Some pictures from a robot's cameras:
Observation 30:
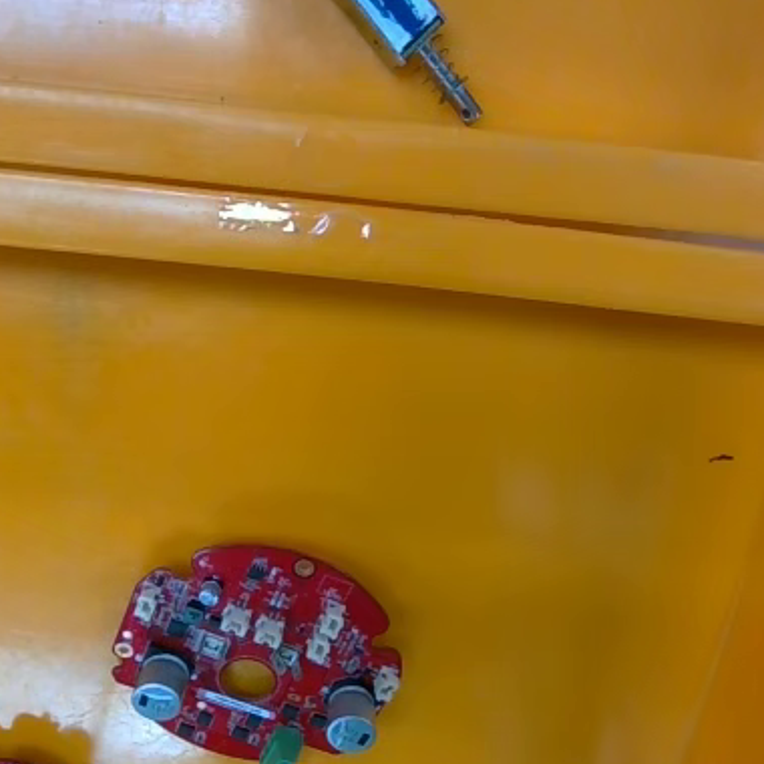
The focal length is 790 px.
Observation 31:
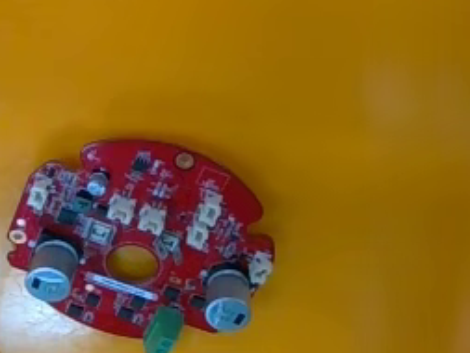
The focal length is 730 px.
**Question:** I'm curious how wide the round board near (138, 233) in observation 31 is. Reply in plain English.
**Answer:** The round board near (138, 233) in observation 31 is approximately 0.086 m in width.

